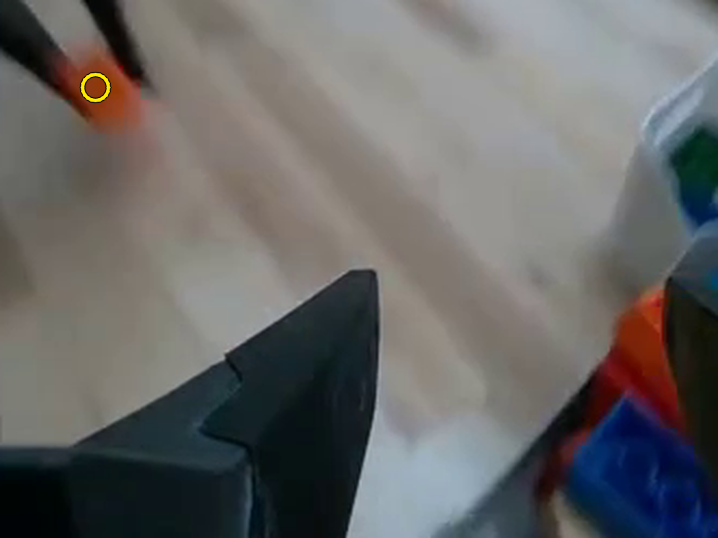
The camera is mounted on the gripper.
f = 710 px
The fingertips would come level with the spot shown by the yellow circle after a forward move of 227 mm.
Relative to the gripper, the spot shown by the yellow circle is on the left.
